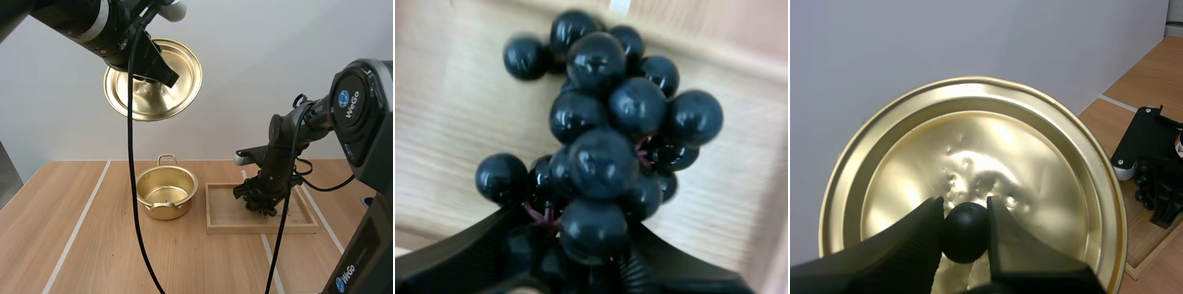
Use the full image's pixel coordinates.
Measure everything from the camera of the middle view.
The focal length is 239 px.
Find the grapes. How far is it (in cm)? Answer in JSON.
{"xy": [604, 141], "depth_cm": 8.5}
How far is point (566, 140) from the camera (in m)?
0.098
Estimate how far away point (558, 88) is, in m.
0.137
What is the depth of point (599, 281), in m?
0.094
